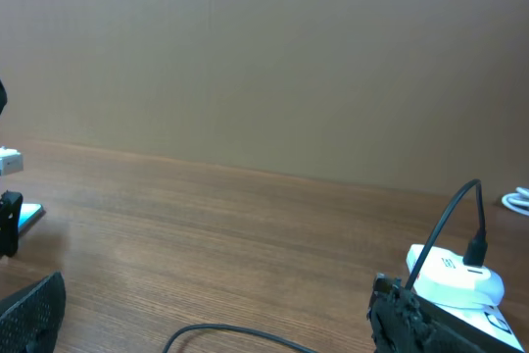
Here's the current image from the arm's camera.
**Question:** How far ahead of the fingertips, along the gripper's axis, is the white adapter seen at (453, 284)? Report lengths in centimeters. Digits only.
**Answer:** 15.1

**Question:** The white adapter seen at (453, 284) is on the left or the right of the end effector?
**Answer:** right

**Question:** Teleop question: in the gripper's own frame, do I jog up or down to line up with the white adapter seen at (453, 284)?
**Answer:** down

